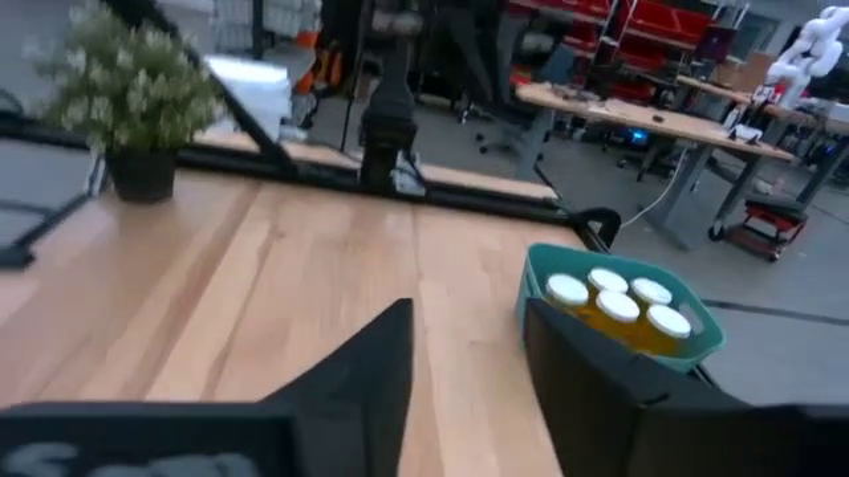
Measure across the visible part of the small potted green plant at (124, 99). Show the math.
Actual span ≈ 14.3 cm
Edge pixels: (86, 136), (182, 45)
Span in pixels = √((182 - 86)² + (136 - 45)²) = 132 px
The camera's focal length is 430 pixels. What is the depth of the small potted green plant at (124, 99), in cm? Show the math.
Depth = focal length · actual span / span in pixels = 430 · 14.3 / 132 = 46.6 cm
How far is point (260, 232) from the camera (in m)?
0.556
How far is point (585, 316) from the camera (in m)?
0.468
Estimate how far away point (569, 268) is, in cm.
53.1
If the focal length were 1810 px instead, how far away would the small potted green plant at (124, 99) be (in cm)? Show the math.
Depth = focal length · actual span / span in pixels = 1810 · 14.3 / 132 = 196.1 cm
